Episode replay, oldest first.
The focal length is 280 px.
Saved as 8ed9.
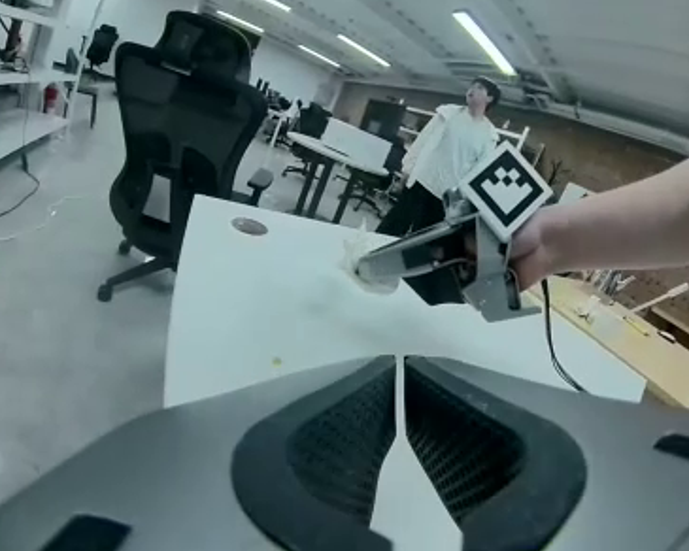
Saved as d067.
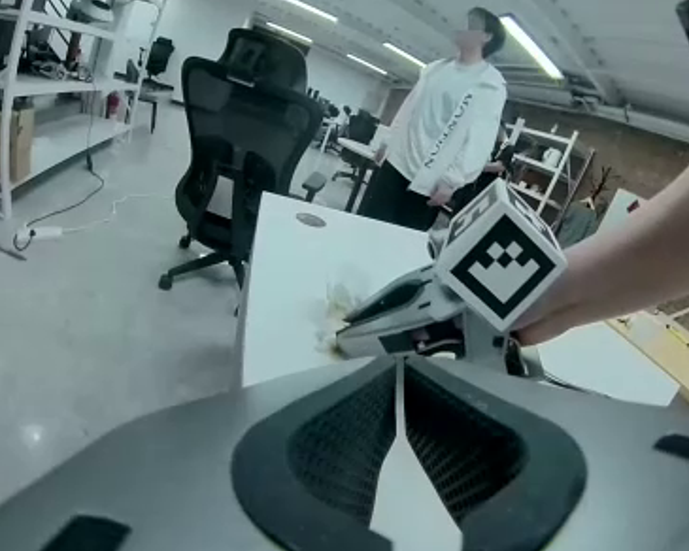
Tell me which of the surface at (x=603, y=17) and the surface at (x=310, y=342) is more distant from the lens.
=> The more distant is the surface at (x=603, y=17).
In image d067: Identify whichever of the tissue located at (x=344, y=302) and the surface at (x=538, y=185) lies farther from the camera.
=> The farther one is the surface at (x=538, y=185).
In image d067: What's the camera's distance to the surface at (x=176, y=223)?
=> It's roughly 175.3 cm from the lens.
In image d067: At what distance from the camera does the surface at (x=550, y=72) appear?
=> Depth: 226.1 cm.
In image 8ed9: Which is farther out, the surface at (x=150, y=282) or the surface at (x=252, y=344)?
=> The surface at (x=150, y=282) is farther.
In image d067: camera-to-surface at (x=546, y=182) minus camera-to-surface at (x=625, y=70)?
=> The gap is 144.1 cm.
